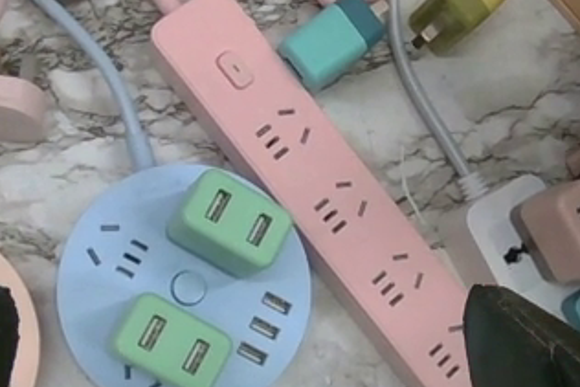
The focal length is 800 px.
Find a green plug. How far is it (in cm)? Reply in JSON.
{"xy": [166, 342], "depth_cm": 28.5}
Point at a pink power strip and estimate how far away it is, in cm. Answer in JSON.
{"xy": [393, 281], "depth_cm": 36.1}
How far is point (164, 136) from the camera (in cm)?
37.4
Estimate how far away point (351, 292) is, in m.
0.356
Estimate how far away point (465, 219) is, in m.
0.376
